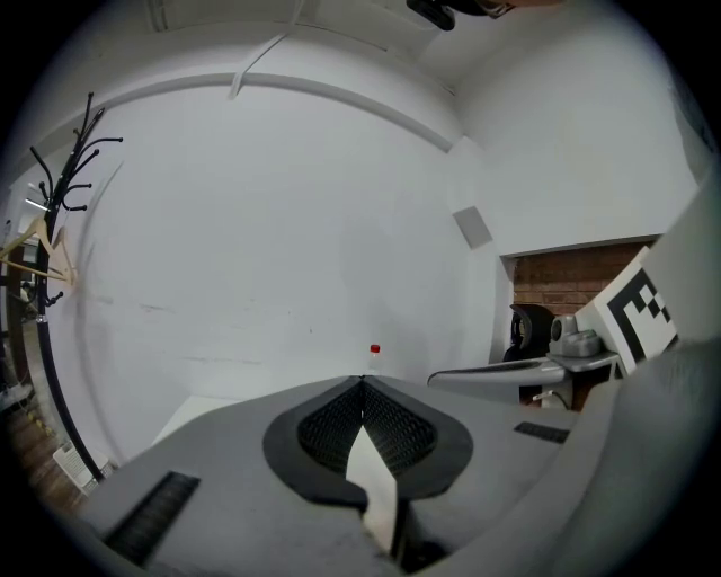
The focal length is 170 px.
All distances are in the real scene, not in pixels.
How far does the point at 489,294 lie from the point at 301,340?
95.3 cm

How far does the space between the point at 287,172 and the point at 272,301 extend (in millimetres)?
494

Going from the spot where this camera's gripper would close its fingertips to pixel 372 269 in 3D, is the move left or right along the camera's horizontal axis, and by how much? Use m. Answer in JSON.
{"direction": "right", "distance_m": 0.036}

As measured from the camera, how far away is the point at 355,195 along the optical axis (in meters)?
0.659

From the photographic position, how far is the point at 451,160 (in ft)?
2.919

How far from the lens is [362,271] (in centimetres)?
65.8

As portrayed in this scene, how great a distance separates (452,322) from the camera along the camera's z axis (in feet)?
2.731

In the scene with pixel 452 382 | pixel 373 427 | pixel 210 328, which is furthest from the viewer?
pixel 210 328

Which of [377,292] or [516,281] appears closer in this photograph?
[377,292]

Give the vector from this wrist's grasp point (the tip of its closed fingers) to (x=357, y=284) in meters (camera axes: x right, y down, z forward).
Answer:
(-0.022, -0.064, 0.540)

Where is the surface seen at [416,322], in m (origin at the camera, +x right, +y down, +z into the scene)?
(0.250, 0.163, 0.744)

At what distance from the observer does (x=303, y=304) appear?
1.885ft

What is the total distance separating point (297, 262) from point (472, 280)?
3.090 ft

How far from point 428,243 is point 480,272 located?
38.2 centimetres

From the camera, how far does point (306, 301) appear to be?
1.900ft

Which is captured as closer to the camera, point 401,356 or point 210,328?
point 210,328

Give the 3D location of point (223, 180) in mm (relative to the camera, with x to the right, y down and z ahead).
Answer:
(-512, -397, 468)

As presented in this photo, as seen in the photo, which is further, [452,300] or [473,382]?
[452,300]

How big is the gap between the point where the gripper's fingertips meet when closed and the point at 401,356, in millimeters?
674

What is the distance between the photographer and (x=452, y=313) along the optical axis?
2.739 ft

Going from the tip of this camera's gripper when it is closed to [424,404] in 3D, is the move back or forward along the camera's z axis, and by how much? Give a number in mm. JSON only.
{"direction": "back", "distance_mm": 44}

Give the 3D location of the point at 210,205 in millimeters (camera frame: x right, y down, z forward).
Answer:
(-541, -293, 455)

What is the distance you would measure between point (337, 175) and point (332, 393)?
2.518 feet

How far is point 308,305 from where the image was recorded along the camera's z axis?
0.580 m

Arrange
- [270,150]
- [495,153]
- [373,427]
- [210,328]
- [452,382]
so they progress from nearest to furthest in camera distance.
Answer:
1. [373,427]
2. [452,382]
3. [210,328]
4. [270,150]
5. [495,153]

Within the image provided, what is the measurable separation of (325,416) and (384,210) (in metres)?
0.765

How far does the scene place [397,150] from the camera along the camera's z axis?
0.757 m
